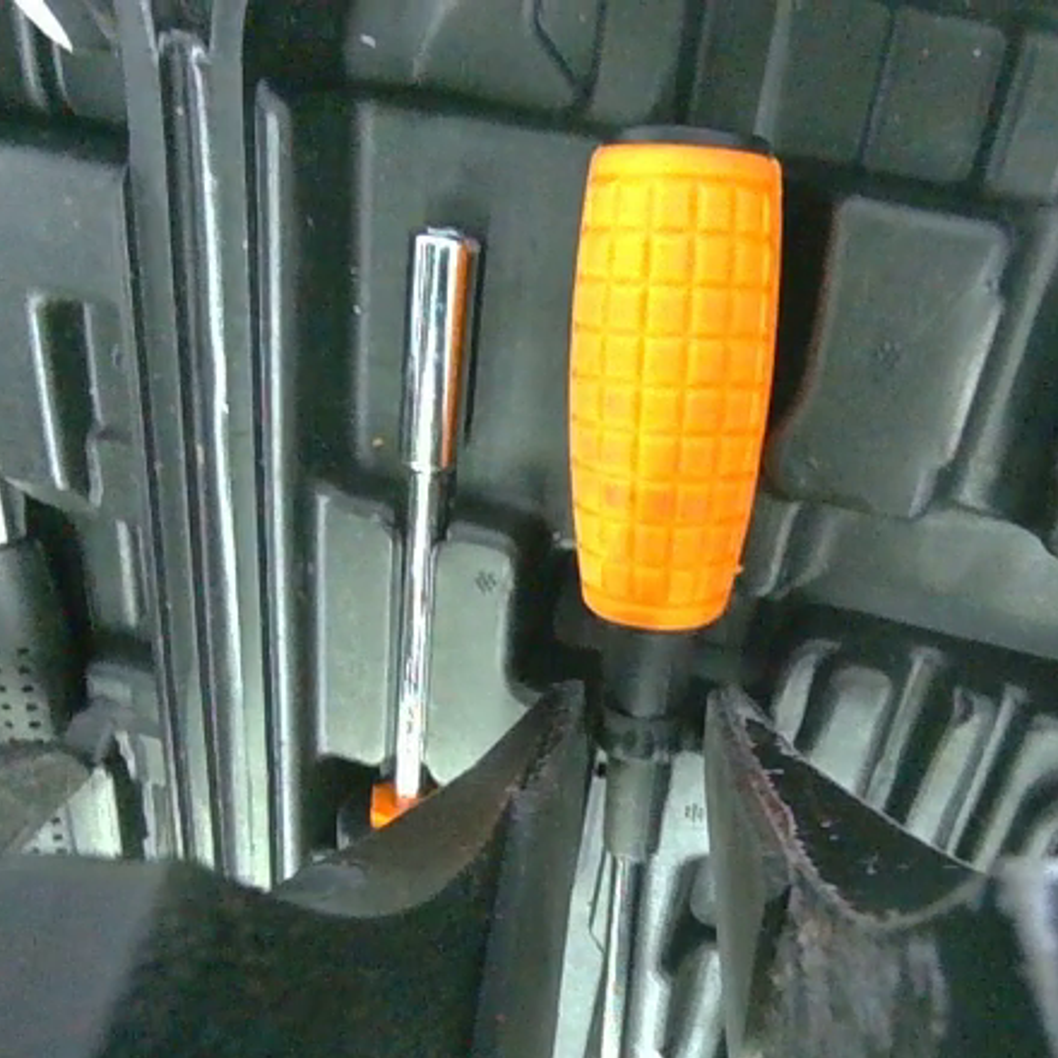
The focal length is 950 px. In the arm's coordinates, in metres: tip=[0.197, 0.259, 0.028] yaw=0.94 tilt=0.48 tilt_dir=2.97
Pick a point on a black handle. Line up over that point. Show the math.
Black handle: at (10, 607)
Where the gripper would land: (643, 705)
Gap right in the picture ≈ -0.123 m
Gap up in the picture ≈ 0.003 m
Picture right, in the arm's axes = (cos(yaw), sin(yaw)) = (cos(0.94), sin(0.94)) = (0.590, 0.808)
Picture up, in the arm's axes = (-sin(yaw), cos(yaw)) = (-0.808, 0.590)
Move = gap right × picture right + gap up × picture up = -0.123 × (0.590, 0.808) + 0.003 × (-0.808, 0.590) = (-0.075, -0.098) m
New position = tip + move = (0.197, 0.259) + (-0.075, -0.098) = (0.122, 0.161) m
Length of the move = √((-0.075)² + (-0.098)²) = 0.123 m
Lined up to begin with (within 0.02 m)? 0.123 ≥ 0.02, so no
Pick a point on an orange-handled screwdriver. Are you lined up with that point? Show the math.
Orange-handled screwdriver: at (674, 323)
Where the gripper would land: (643, 705)
Gap right in the picture ≈ 0.006 m
Gap up in the picture ≈ 0.061 m
Picture right, in the arm's axes = (cos(yaw), sin(yaw)) = (cos(0.94), sin(0.94)) = (0.590, 0.808)
Picture up, in the arm's axes = (-sin(yaw), cos(yaw)) = (-0.808, 0.590)
Move = gap right × picture right + gap up × picture up = 0.006 × (0.590, 0.808) + 0.061 × (-0.808, 0.590) = (-0.046, 0.041) m
New position = tip + move = (0.197, 0.259) + (-0.046, 0.041) = (0.151, 0.300) m
Length of the move = √((-0.046)² + 0.041²) = 0.062 m
Lined up (within 0.02 m)? 0.062 ≥ 0.02, so no
